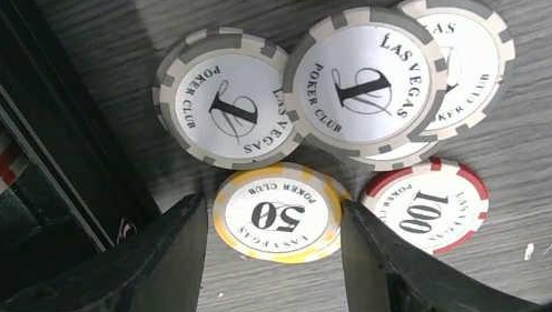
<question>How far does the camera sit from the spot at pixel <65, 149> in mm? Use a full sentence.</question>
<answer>The distance from the camera to the spot at pixel <65, 149> comes out to 106 mm.</answer>
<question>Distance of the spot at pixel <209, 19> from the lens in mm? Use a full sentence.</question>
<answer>Looking through the camera, the spot at pixel <209, 19> is about 118 mm away.</answer>
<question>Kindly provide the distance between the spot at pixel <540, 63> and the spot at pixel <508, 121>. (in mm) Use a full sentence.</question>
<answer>The spot at pixel <508, 121> lies at a distance from the spot at pixel <540, 63> of about 18 mm.</answer>
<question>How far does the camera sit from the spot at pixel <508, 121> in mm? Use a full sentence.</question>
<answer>The depth of the spot at pixel <508, 121> is 133 mm.</answer>
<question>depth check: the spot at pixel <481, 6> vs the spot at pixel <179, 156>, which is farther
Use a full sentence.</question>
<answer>Of the spot at pixel <481, 6> and the spot at pixel <179, 156>, the one sitting further away is the spot at pixel <179, 156>.</answer>
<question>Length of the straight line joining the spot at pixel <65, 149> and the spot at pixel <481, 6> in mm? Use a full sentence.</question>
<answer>In the real scene, the spot at pixel <65, 149> and the spot at pixel <481, 6> are separated by 99 mm, point to point.</answer>
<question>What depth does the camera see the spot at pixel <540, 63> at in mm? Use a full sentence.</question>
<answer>In camera coordinates, the spot at pixel <540, 63> has a depth of 122 mm.</answer>
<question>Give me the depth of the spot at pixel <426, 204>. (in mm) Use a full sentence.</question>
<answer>Looking through the camera, the spot at pixel <426, 204> is about 148 mm away.</answer>
